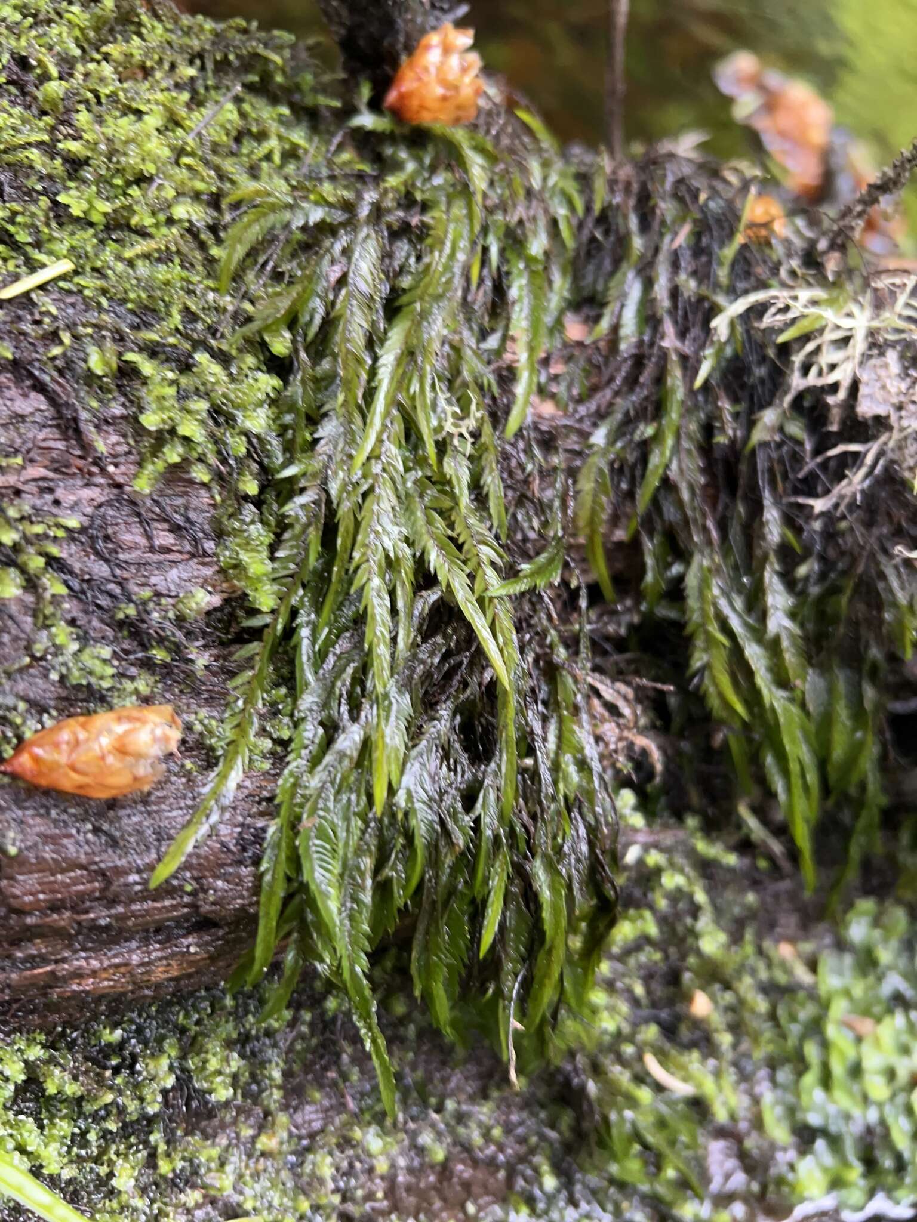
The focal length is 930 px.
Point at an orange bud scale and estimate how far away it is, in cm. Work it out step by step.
Position in the image: (438, 80)
Endpoints: (409, 122), (473, 31)
Span in the image = √((473 − 409)² + (122 − 31)²) = 111 px
Physical span ≈ 1.1 cm
Distance from the camera = focal length × physical span / span in the image = 930 × 1.1 / 111 = 9.2 cm
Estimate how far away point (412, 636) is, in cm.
7.9
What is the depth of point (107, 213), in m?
0.077
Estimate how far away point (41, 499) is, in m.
0.071
